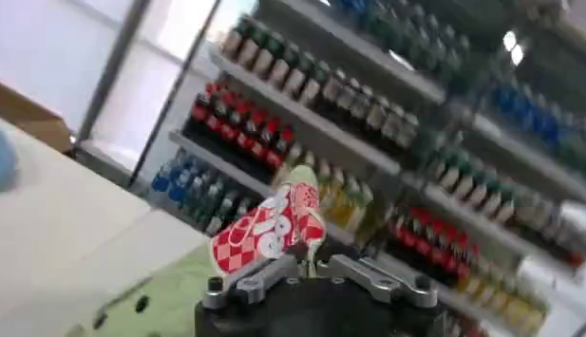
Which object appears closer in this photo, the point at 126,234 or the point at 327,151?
the point at 126,234

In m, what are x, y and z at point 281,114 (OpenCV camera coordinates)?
(-0.057, -0.266, 1.549)

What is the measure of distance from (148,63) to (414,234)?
173.6 centimetres

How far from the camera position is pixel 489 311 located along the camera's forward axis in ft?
4.692

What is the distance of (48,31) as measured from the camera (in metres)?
1.850

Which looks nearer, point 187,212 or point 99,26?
point 187,212

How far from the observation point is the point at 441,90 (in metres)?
1.273

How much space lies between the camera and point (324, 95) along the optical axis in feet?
4.239

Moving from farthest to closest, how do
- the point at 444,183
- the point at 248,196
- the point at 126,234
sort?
the point at 248,196 > the point at 444,183 > the point at 126,234

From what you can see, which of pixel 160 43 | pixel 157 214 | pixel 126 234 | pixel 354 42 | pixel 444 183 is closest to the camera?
pixel 126 234

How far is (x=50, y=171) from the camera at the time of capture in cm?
53.8

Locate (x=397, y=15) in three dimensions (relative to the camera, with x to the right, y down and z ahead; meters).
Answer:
(0.417, -0.611, 1.258)

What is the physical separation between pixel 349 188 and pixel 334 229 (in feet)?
0.613

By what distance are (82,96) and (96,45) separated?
0.321 meters

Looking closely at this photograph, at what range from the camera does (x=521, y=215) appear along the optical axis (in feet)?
4.497

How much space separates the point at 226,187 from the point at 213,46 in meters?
0.614

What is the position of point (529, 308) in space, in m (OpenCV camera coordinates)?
(1.075, 0.639, 1.412)

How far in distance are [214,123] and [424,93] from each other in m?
0.864

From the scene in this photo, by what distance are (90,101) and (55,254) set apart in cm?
182.8

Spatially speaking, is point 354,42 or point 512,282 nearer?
point 354,42

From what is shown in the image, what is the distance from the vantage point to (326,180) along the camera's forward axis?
1.344 meters

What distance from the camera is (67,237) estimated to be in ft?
1.423

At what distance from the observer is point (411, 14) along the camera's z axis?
125.9 cm
